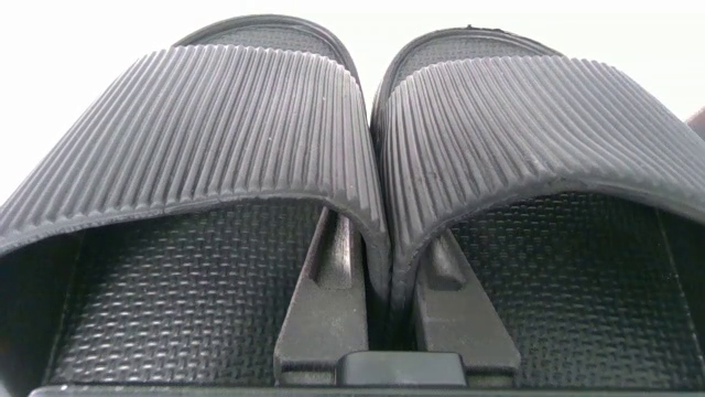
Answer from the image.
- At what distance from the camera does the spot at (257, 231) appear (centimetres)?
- 10.2 cm
